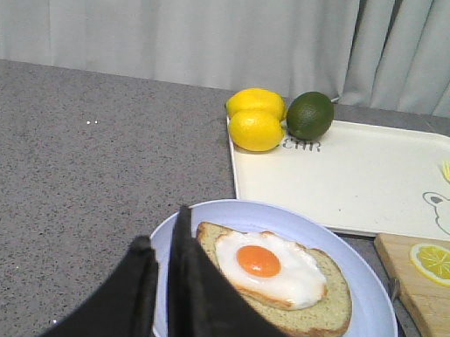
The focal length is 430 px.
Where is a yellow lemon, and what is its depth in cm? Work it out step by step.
Position in the image: (254, 129)
Opposite edges: (229, 130), (283, 130)
Span in the image = 283 - 229 = 54 px
Physical span: about 7.4 cm
Distance from the camera = focal length * physical span / span in the image = 430 * 7.4 / 54 = 58.9 cm
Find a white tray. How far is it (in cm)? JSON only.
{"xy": [363, 180], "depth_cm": 58.4}
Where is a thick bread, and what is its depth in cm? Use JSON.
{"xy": [319, 324], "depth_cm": 36.0}
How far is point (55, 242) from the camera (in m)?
0.432
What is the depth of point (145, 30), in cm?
72.9
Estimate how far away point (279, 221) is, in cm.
46.4
